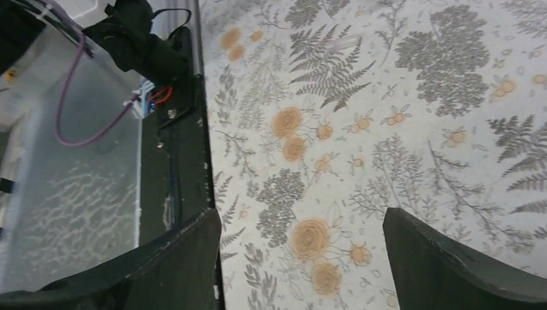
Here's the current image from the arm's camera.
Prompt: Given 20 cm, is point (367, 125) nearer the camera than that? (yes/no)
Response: No.

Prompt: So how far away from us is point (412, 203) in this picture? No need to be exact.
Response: 31 cm or so.

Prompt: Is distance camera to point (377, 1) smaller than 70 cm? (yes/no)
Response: Yes.

